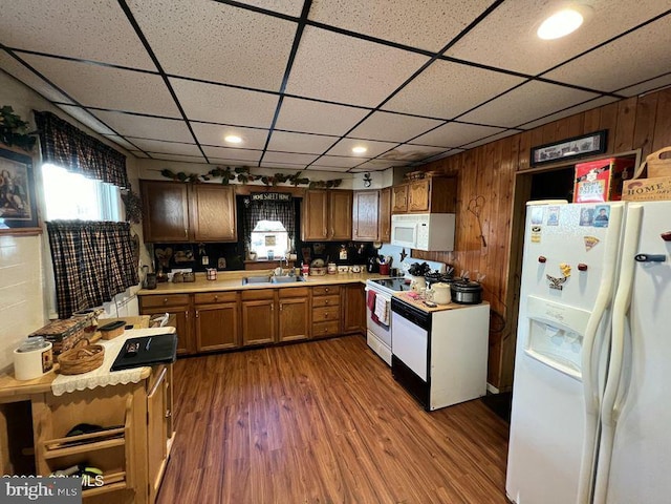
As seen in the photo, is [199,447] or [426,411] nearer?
[199,447]

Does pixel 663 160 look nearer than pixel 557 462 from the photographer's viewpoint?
Yes

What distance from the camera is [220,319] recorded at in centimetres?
342

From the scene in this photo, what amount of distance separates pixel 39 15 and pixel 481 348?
11.4 feet

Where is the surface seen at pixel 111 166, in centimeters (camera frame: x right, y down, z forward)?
(-208, -79, 255)

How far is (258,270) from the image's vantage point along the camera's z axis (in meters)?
4.11

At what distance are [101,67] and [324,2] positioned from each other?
121 centimetres

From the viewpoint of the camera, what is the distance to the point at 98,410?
1439mm

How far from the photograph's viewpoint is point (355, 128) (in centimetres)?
223

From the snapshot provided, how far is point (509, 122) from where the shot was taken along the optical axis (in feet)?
6.89

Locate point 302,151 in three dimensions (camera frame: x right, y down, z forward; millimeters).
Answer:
(-356, -1079, 2957)

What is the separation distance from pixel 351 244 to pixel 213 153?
2.42m

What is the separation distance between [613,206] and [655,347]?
56 centimetres

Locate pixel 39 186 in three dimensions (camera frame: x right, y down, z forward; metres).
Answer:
(-1.83, -0.40, 1.69)

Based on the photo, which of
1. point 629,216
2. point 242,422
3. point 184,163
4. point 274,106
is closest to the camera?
point 629,216

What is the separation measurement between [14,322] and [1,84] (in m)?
1.25

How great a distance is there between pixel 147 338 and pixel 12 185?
3.60ft

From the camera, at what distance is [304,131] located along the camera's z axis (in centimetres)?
231

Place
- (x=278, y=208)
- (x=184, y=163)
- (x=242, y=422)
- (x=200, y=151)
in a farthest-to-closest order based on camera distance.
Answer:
(x=278, y=208), (x=184, y=163), (x=200, y=151), (x=242, y=422)

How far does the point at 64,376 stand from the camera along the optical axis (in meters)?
1.38

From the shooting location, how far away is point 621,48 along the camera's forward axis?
3.93 ft

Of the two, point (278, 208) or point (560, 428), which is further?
point (278, 208)

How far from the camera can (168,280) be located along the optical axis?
3625mm
